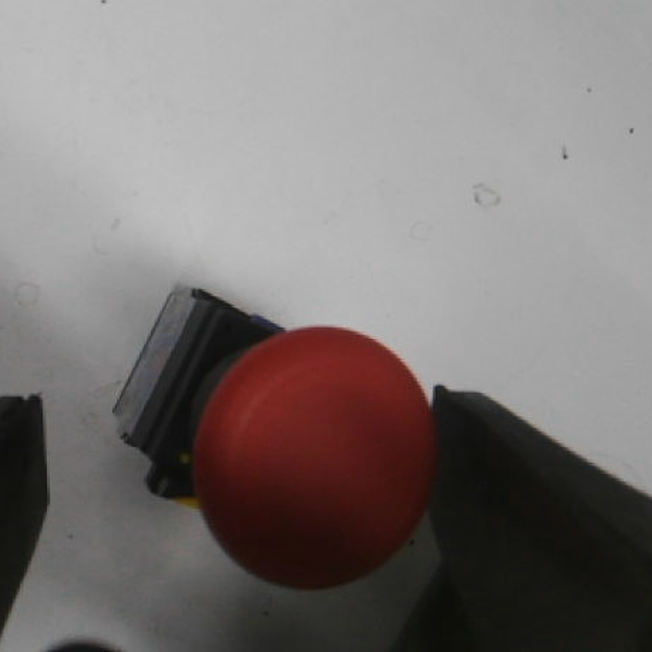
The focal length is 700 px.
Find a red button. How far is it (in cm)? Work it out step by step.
Location: (316, 439)
Edge pixels: (314, 328), (314, 587)
Size in pixels = 587 - 328 = 259 px
Physical size: about 3.8 cm
Depth = focal length * physical size / size in pixels = 700 * 3.8 / 259 = 10.3 cm
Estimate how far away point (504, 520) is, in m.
0.09
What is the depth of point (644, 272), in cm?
22.3
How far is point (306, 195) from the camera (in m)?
0.18
